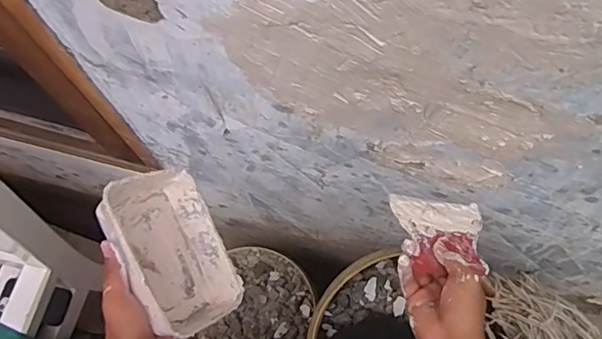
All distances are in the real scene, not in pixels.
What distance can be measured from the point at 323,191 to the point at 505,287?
1.051 feet

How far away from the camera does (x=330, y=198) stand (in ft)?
2.760

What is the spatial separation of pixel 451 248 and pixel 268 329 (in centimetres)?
60.9

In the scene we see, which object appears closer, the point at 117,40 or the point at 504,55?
the point at 504,55

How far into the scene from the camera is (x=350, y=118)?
22.25 inches

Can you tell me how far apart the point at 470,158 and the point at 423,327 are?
20.0 centimetres

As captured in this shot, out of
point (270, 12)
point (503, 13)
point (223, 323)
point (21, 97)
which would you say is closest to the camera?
point (503, 13)

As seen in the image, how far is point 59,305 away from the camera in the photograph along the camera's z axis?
3.447ft

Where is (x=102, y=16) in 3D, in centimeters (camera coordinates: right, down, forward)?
(-19.6, -15.0, 52.7)

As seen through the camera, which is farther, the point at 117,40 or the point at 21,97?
the point at 21,97

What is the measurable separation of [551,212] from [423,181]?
174 millimetres

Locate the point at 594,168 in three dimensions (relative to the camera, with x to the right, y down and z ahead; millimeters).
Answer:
(313, -1, 508)

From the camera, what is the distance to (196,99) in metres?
0.642

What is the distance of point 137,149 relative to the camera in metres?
0.896

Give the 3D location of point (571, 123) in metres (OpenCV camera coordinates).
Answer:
(0.253, -0.043, 0.448)

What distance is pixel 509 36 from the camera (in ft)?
1.215

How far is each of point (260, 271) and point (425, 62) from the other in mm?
776

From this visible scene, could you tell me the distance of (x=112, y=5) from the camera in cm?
50.4

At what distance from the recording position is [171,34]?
20.49 inches

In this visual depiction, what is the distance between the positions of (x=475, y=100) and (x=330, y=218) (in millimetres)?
532

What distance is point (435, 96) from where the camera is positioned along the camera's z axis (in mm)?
474

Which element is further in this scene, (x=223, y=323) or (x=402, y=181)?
(x=223, y=323)

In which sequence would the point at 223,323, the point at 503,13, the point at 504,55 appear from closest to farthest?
the point at 503,13
the point at 504,55
the point at 223,323
